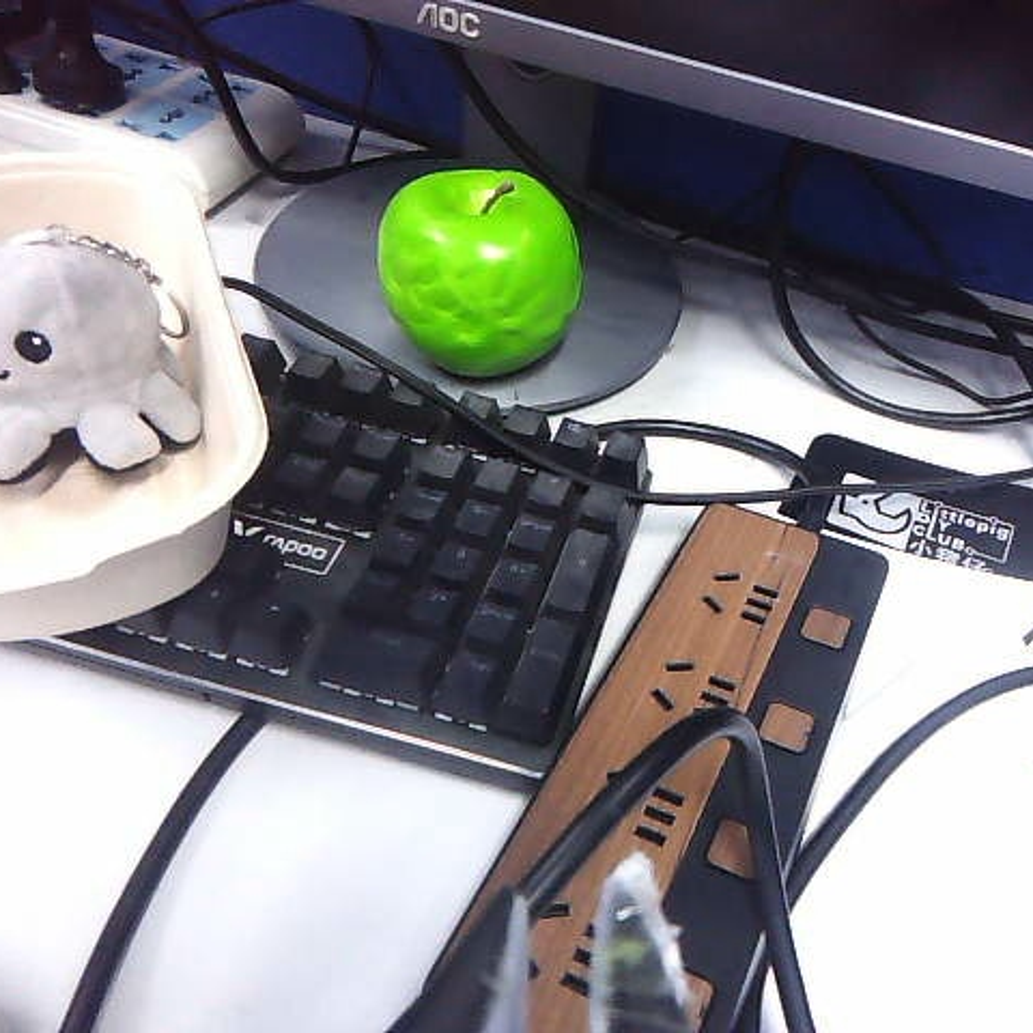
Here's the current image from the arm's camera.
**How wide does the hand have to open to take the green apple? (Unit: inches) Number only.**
3.1

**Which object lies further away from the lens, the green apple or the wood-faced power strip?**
green apple

